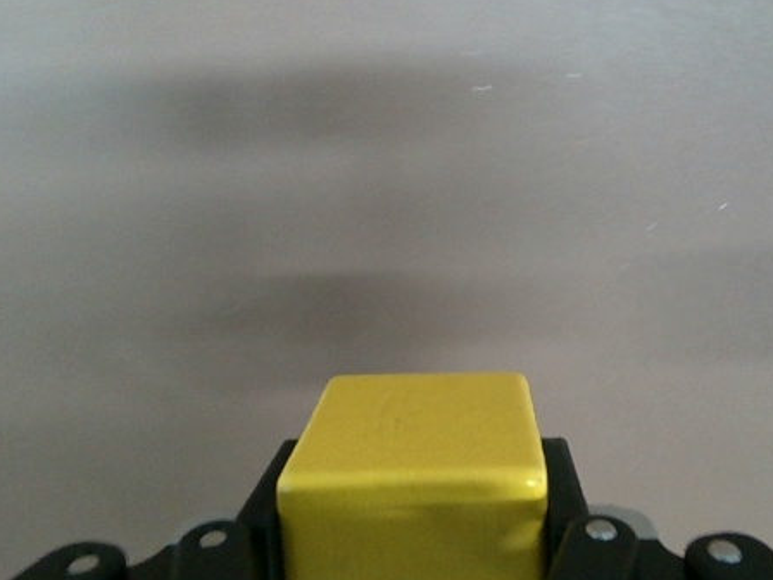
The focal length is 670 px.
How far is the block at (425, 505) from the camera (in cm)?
11.8
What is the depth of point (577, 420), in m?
0.305
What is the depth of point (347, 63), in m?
0.263
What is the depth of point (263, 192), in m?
0.277
